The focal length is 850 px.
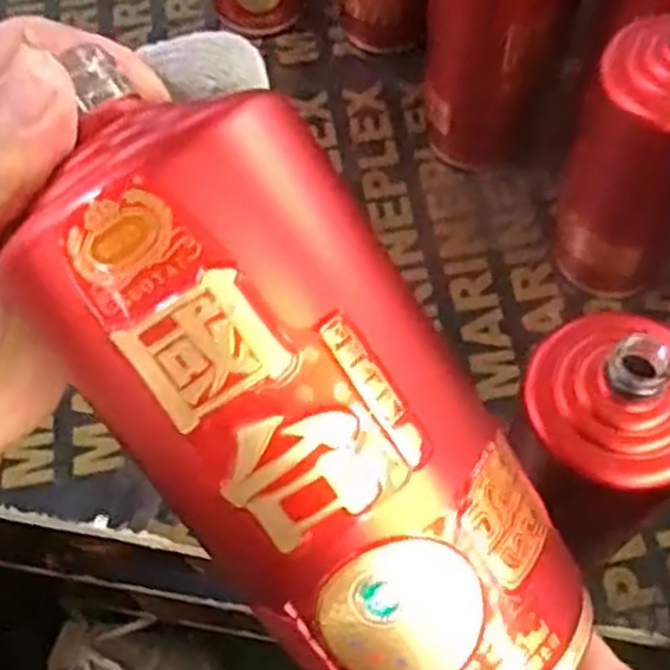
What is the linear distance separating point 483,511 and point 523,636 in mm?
32

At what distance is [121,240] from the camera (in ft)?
0.599

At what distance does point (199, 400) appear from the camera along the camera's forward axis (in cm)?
18.9

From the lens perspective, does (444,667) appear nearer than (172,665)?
Yes

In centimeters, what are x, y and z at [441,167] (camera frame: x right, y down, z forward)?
(8.0, -12.3, 63.0)

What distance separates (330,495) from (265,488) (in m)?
0.015

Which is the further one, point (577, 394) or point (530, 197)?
point (530, 197)

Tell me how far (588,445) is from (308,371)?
0.195 metres

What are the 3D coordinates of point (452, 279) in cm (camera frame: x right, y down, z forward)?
(8.1, -3.7, 57.7)

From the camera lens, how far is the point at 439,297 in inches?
22.48

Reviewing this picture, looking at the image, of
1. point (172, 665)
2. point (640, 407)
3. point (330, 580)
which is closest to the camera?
point (330, 580)

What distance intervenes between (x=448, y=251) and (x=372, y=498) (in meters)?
0.413

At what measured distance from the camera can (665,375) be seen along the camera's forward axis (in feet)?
1.072

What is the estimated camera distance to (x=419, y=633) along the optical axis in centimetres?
19.9

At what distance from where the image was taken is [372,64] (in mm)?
678

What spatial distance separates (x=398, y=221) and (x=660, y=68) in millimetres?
217

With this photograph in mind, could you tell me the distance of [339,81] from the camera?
2.197ft

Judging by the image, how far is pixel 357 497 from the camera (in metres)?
0.193

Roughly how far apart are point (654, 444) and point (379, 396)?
0.191 metres

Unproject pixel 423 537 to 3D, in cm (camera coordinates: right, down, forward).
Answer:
(2.1, 4.7, 19.5)

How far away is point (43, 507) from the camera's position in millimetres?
527

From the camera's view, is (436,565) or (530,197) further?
(530,197)

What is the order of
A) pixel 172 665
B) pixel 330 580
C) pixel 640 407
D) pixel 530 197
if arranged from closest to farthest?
pixel 330 580 → pixel 640 407 → pixel 530 197 → pixel 172 665
